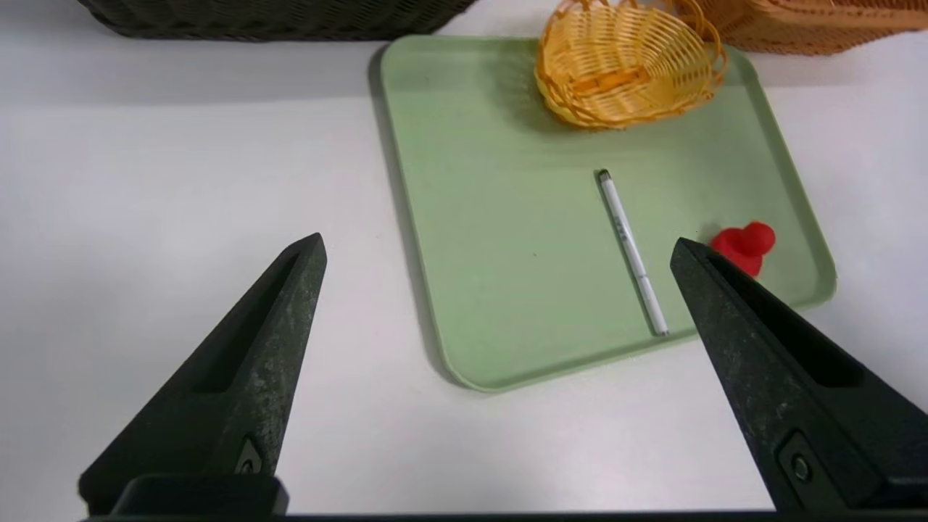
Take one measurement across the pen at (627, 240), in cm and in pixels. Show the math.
Actual span ≈ 13.8 cm
Opposite edges: (601, 170), (663, 335)
Apparent span = √((663 − 601)² + (335 − 170)²) = 176 px
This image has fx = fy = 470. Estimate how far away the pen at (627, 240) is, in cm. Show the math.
Depth = focal length × actual span / apparent span = 470 × 13.8 / 176 = 36.9 cm
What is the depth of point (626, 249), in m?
0.367
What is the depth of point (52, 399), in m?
0.240
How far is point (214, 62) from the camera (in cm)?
31.6
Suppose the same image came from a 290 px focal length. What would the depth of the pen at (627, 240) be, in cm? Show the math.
Depth = focal length × actual span / apparent span = 290 × 13.8 / 176 = 22.7 cm
